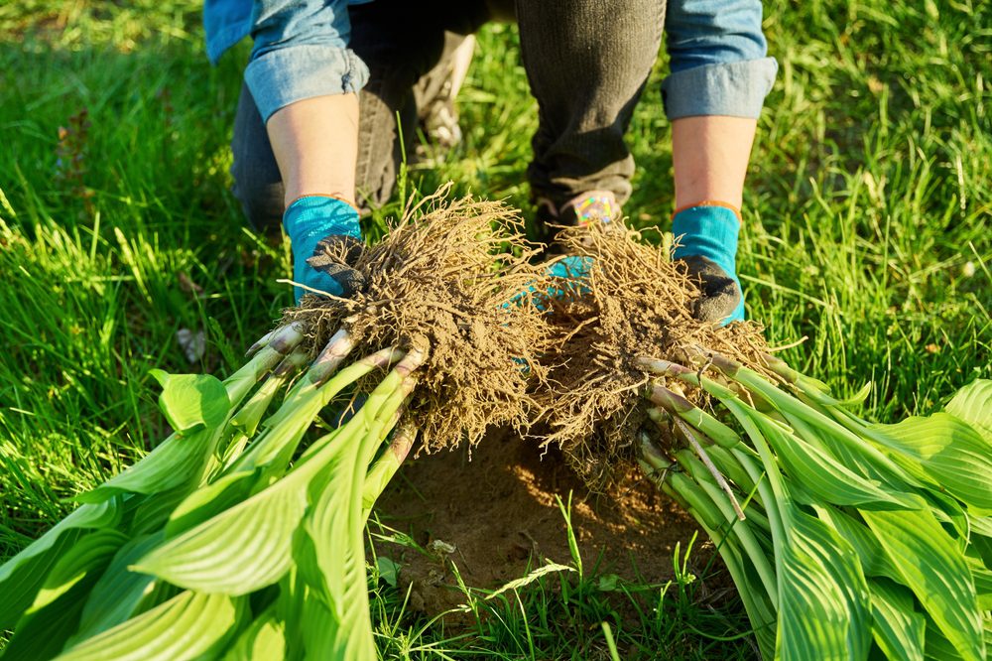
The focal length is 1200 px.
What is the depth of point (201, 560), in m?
0.910
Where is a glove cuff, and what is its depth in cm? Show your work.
Location: (319, 219)
Endpoints: (283, 220), (357, 218)
Size in the image = sqrt((357 - 283)**2 + (220 - 218)**2) = 74 px
True size ~ 8.1 cm
Depth = focal length * true size / size in the image = 1200 * 8.1 / 74 = 131.4 cm
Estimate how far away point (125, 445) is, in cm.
134.4
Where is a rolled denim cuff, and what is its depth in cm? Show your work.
Location: (303, 75)
Endpoints: (248, 84), (364, 65)
Size in the image = sqrt((364 - 248)**2 + (84 - 65)**2) = 118 px
True size ~ 13.2 cm
Depth = focal length * true size / size in the image = 1200 * 13.2 / 118 = 134.2 cm
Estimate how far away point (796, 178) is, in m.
1.733
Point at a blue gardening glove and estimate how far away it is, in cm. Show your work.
Location: (711, 260)
Endpoints: (698, 204), (725, 325)
Size in the image = sqrt((725 - 698)**2 + (325 - 204)**2) = 124 px
True size ~ 13.6 cm
Depth = focal length * true size / size in the image = 1200 * 13.6 / 124 = 131.6 cm
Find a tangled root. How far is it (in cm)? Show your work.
Location: (447, 316)
Endpoints: (404, 216), (501, 423)
Size in the image = sqrt((501 - 404)**2 + (423 - 216)**2) = 229 px
True size ~ 22.6 cm
Depth = focal length * true size / size in the image = 1200 * 22.6 / 229 = 118.4 cm
